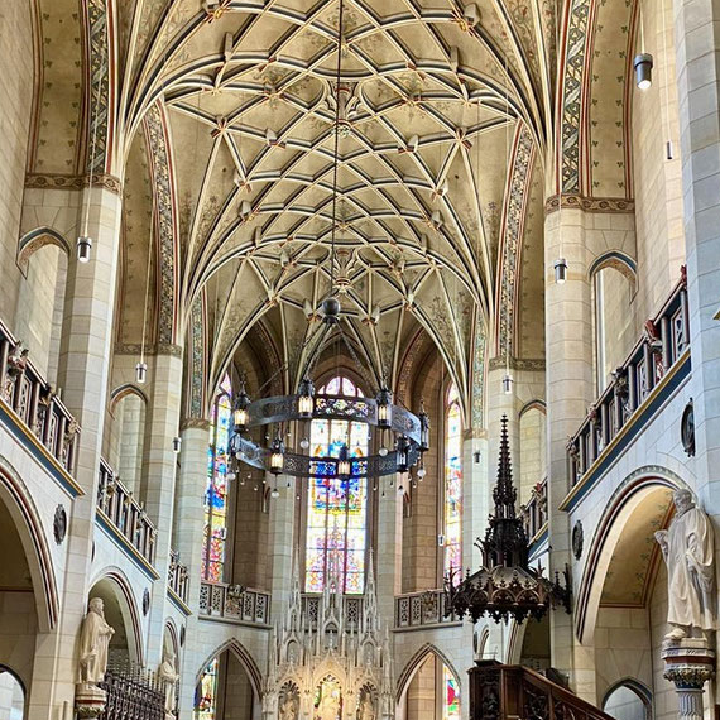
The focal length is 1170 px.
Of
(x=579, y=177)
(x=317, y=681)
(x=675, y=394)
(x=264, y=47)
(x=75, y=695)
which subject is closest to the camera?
(x=675, y=394)

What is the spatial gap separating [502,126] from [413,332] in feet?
33.4

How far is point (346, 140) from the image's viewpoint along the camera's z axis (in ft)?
86.8

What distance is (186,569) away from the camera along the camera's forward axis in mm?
28953

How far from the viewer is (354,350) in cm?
3427

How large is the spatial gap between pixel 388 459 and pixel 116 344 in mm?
6506

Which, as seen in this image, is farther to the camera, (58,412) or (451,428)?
(451,428)

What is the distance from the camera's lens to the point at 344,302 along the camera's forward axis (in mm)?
32737

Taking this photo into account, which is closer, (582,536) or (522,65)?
(582,536)

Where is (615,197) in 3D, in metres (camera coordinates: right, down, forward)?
(4.21, -2.67, 19.28)

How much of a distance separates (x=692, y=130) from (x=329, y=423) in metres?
24.3

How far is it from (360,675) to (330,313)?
12552 mm

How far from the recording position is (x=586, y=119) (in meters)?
19.2

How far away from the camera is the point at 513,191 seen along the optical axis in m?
24.5

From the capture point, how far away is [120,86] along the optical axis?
19418 mm

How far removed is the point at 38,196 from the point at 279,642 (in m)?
15.2

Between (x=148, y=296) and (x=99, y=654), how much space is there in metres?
10.8

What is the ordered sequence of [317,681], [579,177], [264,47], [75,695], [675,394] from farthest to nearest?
[317,681]
[264,47]
[579,177]
[75,695]
[675,394]

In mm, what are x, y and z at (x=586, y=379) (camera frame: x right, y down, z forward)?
(3641, 314, 18712)

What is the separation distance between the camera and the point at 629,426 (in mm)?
14121

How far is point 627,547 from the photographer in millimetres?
15873

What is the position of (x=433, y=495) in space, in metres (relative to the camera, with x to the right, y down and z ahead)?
(2.15, 3.96, 33.98)

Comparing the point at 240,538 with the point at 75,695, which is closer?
the point at 75,695
